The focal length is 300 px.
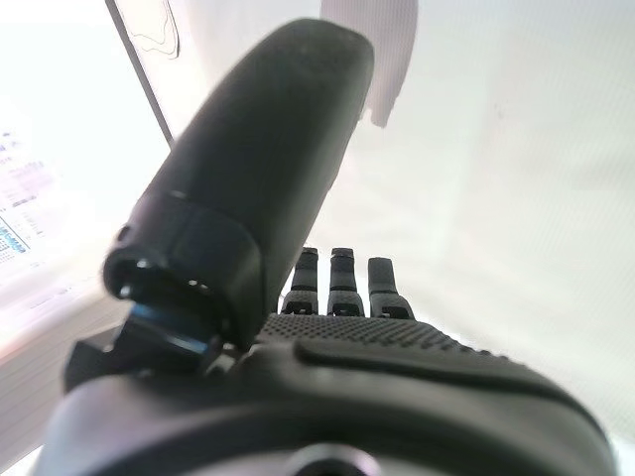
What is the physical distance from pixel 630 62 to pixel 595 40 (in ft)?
0.092

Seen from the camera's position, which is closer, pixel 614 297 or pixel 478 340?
pixel 614 297

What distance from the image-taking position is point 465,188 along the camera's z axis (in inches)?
12.77

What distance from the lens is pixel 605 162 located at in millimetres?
229

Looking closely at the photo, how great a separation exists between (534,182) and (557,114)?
59mm

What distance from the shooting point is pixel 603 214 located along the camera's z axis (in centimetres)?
24.3

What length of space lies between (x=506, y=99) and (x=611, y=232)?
0.140m

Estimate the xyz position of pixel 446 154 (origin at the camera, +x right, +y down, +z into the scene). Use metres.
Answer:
(0.166, -0.089, 0.326)

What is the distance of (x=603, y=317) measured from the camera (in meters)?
0.279

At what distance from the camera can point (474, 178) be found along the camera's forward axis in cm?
31.3

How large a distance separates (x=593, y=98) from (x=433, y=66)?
0.137 m

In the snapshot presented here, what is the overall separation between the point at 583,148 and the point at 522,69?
80 mm

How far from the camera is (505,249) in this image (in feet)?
1.046

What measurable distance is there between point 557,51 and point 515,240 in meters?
0.168

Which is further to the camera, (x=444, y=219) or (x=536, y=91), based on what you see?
(x=444, y=219)

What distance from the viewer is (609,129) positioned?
22.0 cm

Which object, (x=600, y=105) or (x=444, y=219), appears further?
(x=444, y=219)

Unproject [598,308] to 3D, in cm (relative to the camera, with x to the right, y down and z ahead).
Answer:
(28.6, 6.8, 27.9)

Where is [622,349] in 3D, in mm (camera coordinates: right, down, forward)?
(314, 108, 280)

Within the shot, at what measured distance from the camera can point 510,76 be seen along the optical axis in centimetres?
25.8

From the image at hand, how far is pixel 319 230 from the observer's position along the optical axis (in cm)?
58.7
